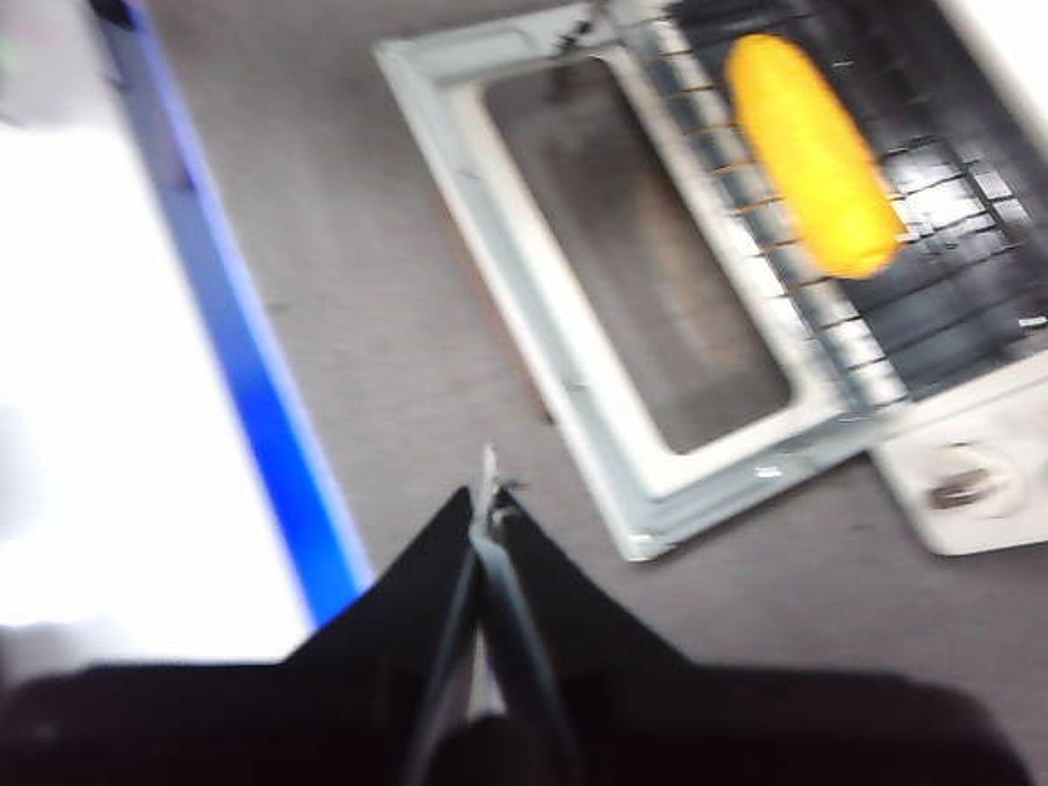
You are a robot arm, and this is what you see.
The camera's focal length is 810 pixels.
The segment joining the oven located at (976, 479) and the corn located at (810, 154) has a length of 0.170 meters.
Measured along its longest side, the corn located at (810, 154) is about 0.138 meters.
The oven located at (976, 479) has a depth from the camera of 0.377 meters.
